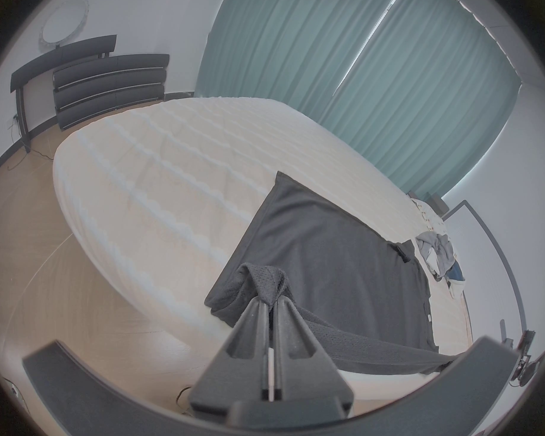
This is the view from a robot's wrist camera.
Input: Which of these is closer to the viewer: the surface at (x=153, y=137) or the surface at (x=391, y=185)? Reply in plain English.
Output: Comparing the surface at (x=153, y=137) and the surface at (x=391, y=185), the smaller distance from the camera belongs to the surface at (x=153, y=137).
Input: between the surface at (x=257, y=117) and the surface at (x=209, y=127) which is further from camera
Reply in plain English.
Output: Comparing how far the surface at (x=257, y=117) and the surface at (x=209, y=127) are from the camera, the farther is the surface at (x=257, y=117).
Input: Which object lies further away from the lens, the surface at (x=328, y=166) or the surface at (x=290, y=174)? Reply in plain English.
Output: In this photo, of the surface at (x=328, y=166) and the surface at (x=290, y=174), the more distant one is the surface at (x=328, y=166).
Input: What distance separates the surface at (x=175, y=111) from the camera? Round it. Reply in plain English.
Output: Seen from the camera, the surface at (x=175, y=111) lies at a depth of 34 cm.
